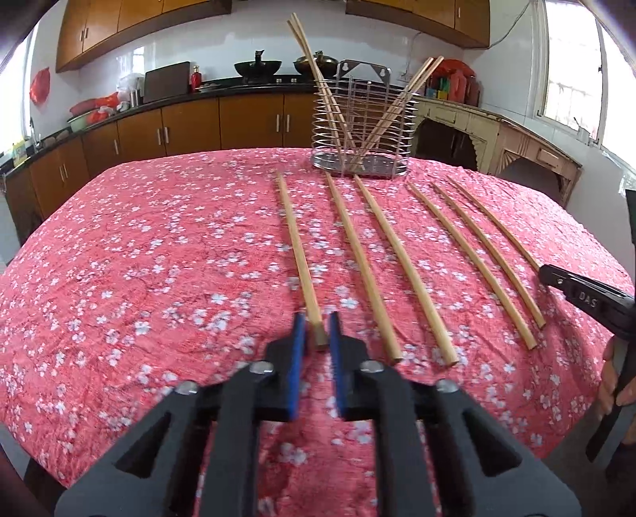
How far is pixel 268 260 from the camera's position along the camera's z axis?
0.174m

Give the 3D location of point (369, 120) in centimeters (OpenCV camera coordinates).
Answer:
(7.1, -19.1, 29.8)

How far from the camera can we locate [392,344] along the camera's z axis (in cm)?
12.0

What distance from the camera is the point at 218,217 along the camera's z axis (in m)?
0.216

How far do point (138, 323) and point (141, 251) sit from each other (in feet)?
0.263

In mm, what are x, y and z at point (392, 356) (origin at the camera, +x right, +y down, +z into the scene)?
(38, 50, 115)

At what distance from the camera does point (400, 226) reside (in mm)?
227

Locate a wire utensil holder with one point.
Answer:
(359, 131)

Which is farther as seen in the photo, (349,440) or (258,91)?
(258,91)

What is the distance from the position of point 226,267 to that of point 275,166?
0.727ft

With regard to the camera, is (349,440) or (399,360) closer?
(349,440)

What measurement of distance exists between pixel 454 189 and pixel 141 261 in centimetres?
42.5

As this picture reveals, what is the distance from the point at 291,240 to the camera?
0.638 ft

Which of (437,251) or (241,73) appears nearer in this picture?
(437,251)

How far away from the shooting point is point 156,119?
3.531ft

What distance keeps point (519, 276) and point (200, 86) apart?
2068 mm

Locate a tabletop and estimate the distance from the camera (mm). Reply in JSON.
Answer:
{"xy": [139, 259], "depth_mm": 163}

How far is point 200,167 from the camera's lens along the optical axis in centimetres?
33.5

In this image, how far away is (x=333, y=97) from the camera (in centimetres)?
27.2
